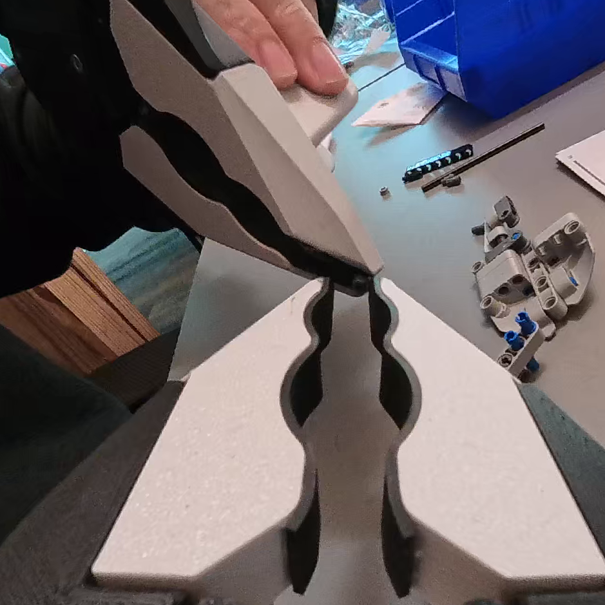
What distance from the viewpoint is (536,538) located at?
64mm

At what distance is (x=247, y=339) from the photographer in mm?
107

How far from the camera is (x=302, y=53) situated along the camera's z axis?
161mm

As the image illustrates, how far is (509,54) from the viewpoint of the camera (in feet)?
1.252

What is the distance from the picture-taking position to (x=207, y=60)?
136 millimetres

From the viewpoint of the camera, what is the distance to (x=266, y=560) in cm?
6.8

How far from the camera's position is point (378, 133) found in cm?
54.8

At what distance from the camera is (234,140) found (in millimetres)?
143

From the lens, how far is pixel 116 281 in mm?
2892
